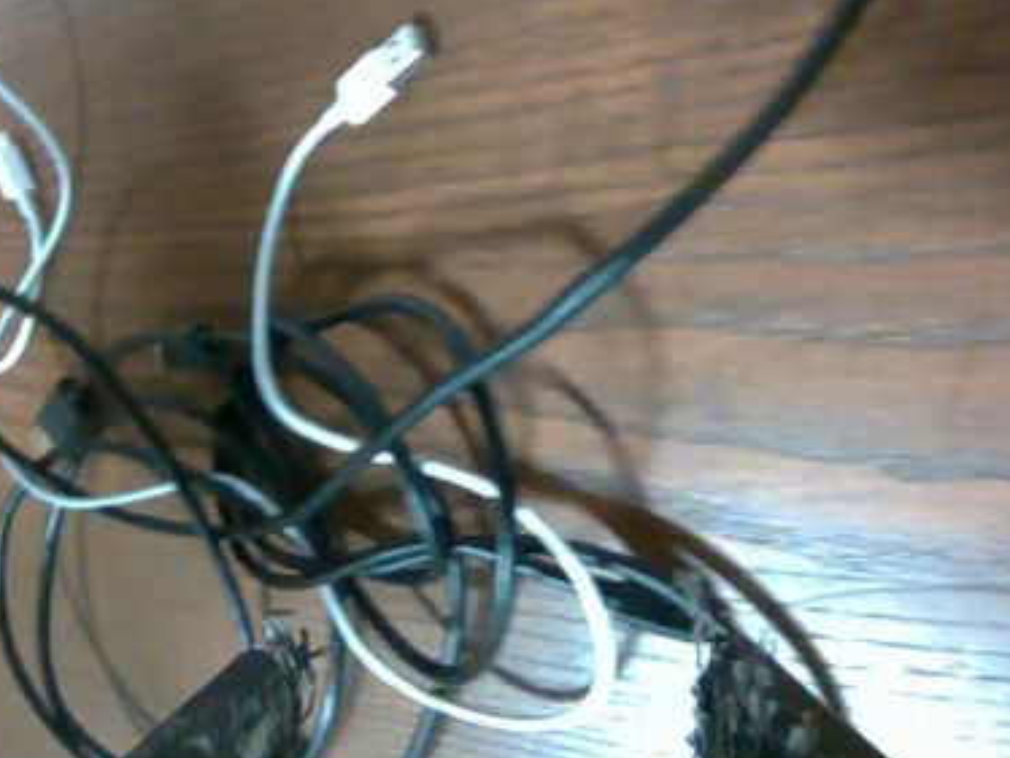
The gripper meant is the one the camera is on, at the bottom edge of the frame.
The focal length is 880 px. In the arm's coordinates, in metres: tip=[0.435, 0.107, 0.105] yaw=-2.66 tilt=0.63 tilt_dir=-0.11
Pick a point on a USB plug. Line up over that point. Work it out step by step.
USB plug: at (398, 60)
Going straight down, the gripper lands at: (740, 530)
Error right in the picture: about -0.084 m
Error up in the picture: about 0.109 m
Picture right, in the arm's axes = (cos(yaw), sin(yaw)) = (cos(-2.66), sin(-2.66)) = (-0.886, -0.463)
Picture up, in the arm's axes = (-sin(yaw), cos(yaw)) = (0.463, -0.886)
Move = error right * picture right + error up * picture up = -0.084 * (-0.886, -0.463) + 0.109 * (0.463, -0.886) = (0.125, -0.058) m
Target = tip + move = (0.435, 0.107) + (0.125, -0.058) = (0.560, 0.049) m
Distance to move = sqrt(0.125^2 + (-0.058)^2) = 0.138 m
Lined up before moving (within 0.02 m)? 0.138 >= 0.02, so no
